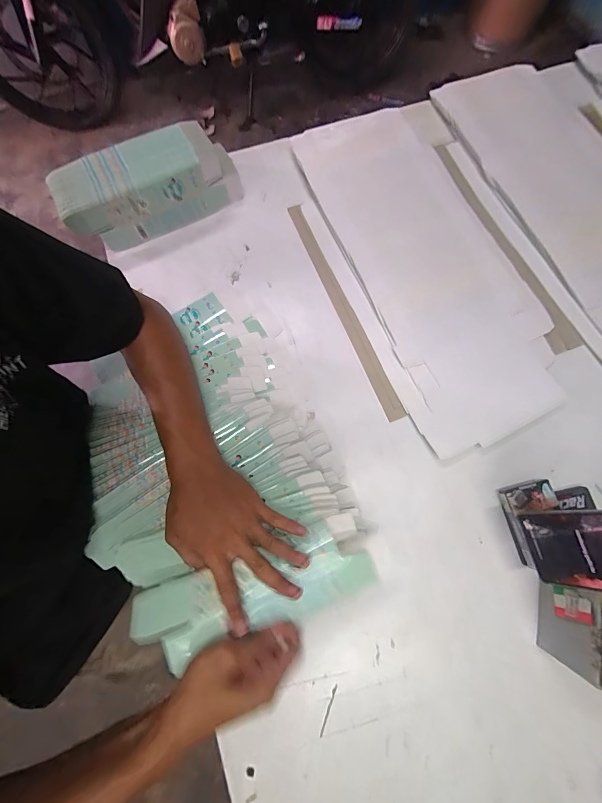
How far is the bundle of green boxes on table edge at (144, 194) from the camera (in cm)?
51.1
